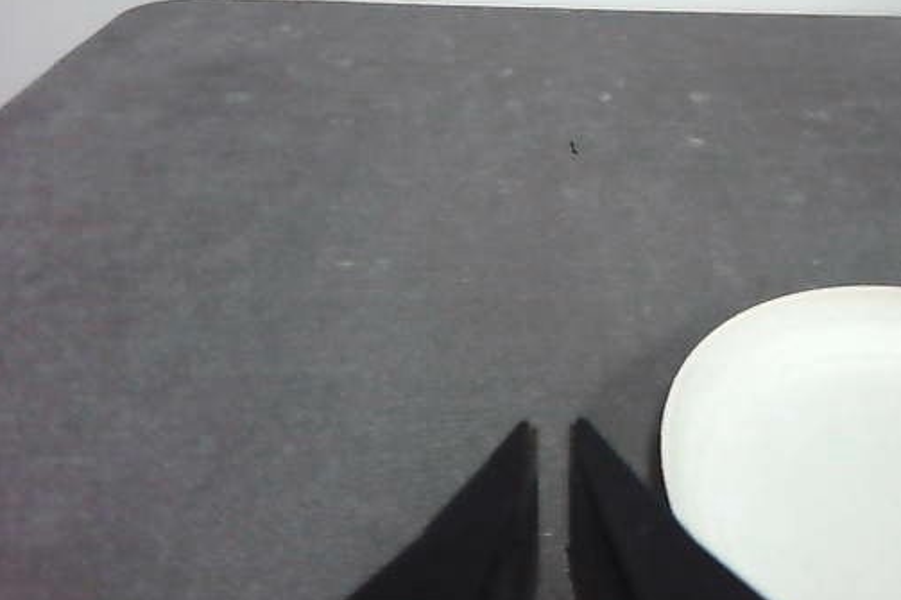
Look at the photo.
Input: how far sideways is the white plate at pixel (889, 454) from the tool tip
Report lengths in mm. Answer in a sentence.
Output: Centering the tool tip on the white plate calls for a sideways translation of 117 millimeters right.
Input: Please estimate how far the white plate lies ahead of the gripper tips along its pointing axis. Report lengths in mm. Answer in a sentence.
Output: The forward distance from the fingertips along the gripper's pointing direction to the white plate is 140 millimeters.
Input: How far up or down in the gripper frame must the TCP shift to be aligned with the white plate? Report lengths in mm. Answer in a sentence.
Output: In the end effector frame, the vertical misalignment between the approach axis and the white plate is 98 millimeters down.
